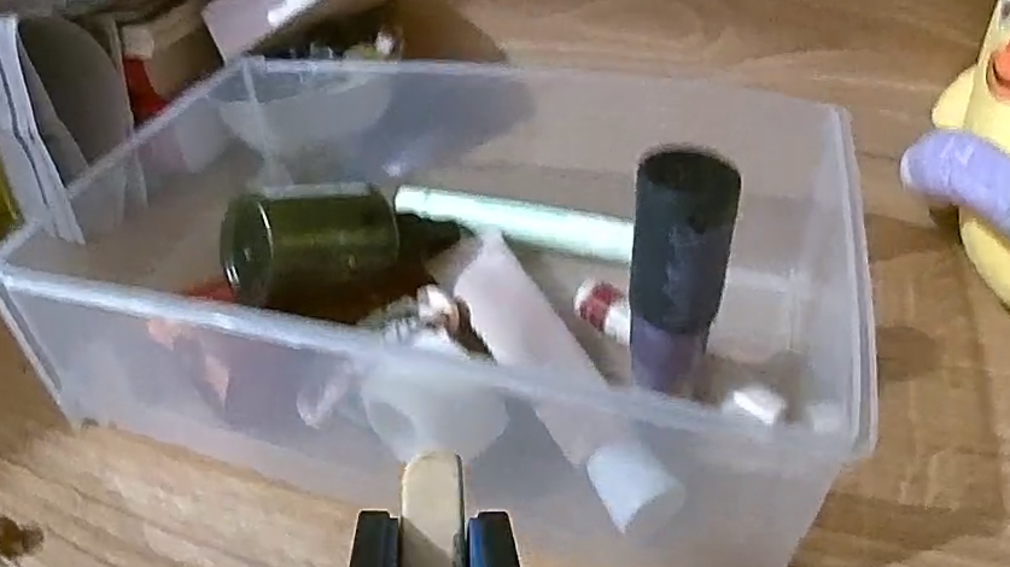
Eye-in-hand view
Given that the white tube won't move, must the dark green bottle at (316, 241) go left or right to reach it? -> right
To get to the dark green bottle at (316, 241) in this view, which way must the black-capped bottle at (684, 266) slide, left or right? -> left
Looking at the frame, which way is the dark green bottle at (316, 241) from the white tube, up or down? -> up
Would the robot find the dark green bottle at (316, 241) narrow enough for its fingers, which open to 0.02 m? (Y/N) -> N
